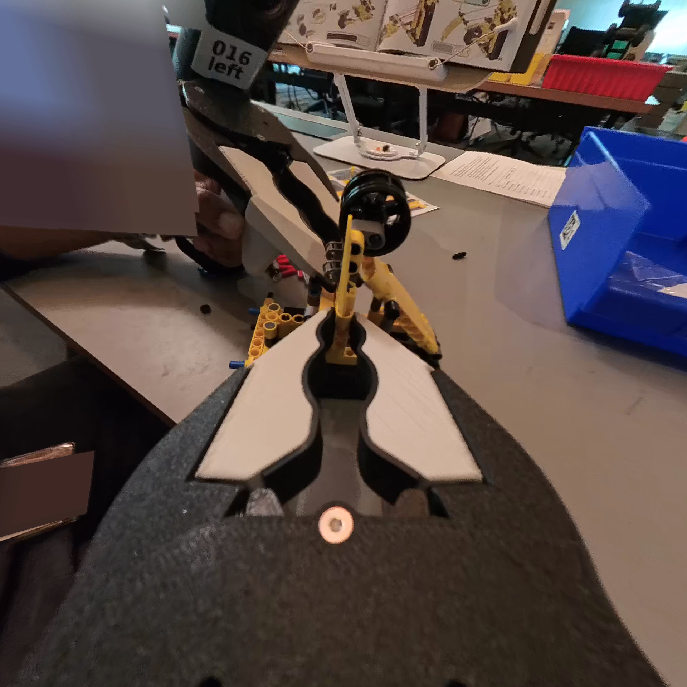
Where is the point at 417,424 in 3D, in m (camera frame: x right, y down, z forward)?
(0.020, 0.022, 0.077)

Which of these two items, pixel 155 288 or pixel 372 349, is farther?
pixel 155 288

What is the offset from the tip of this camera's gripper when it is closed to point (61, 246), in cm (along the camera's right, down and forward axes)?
(-24.7, -7.0, 10.0)

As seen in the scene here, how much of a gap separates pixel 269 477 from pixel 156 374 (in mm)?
172

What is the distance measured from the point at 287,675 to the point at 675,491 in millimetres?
240

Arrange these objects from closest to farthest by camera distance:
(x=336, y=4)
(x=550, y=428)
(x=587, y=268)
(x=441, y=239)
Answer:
(x=550, y=428)
(x=587, y=268)
(x=441, y=239)
(x=336, y=4)

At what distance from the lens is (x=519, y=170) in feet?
1.820

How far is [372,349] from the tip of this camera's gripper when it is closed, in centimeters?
5.1

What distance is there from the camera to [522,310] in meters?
0.269

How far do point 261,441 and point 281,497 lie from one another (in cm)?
1.4

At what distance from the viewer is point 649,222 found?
39.0cm

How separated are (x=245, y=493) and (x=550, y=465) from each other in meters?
0.185

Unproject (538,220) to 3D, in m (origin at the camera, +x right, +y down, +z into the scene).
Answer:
(0.278, -0.175, 0.410)

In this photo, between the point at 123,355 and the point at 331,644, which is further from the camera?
the point at 123,355

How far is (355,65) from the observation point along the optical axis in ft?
1.359

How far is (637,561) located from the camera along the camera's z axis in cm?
14.1

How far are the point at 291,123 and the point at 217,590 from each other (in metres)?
0.863

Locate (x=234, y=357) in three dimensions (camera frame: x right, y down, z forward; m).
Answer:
(-0.079, 0.010, 0.210)

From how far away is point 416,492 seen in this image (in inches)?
2.40

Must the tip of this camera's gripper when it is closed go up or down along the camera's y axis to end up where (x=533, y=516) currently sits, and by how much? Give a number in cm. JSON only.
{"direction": "down", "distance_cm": 4.9}

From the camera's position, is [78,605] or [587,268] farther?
[587,268]

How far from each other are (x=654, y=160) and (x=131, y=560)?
0.581 metres

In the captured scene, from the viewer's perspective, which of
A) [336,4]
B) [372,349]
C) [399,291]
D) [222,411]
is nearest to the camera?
[222,411]

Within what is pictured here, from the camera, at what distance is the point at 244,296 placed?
0.257 m

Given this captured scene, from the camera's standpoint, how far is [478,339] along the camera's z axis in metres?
0.240

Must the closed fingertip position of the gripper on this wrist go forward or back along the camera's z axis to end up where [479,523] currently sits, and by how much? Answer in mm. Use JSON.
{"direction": "back", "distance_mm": 96}

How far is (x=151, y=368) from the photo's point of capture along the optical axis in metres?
0.199
